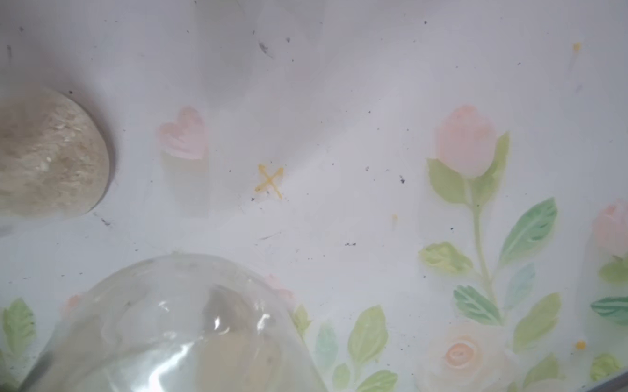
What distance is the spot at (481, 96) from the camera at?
22 cm.
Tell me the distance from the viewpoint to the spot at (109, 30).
24 cm.
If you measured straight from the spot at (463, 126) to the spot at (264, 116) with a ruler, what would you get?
14 cm.
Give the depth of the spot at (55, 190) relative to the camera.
22 cm.
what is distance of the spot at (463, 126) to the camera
22 cm.
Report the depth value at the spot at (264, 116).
24 cm.
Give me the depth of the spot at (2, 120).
19 cm.
